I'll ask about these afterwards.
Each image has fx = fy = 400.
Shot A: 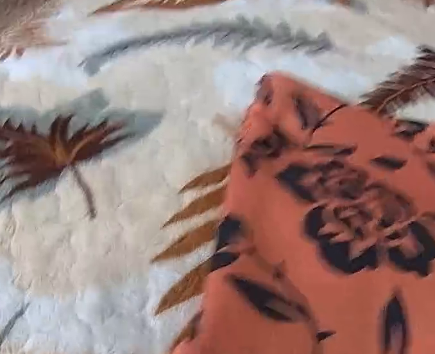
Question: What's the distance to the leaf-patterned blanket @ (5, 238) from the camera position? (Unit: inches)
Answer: 7.4 inches.

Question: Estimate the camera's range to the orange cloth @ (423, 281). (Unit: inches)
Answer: 5.8 inches.

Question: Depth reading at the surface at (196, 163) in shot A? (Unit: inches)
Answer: 8.9 inches.

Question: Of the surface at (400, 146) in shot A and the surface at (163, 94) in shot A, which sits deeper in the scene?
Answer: The surface at (163, 94) in shot A.

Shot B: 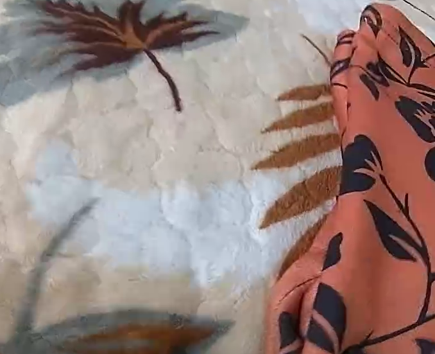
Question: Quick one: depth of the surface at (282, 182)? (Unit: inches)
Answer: 6.3 inches.

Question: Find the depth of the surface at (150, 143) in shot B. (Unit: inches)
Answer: 6.3 inches.

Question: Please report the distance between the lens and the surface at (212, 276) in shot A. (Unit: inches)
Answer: 5.5 inches.

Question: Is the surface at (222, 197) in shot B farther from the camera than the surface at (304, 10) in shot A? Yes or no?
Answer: No.

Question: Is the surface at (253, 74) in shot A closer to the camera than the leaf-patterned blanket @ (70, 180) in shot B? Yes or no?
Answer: No.

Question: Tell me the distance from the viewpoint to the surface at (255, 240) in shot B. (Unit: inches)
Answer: 5.6 inches.

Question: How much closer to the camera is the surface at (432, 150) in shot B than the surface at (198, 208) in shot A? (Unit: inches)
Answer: 2.1 inches.

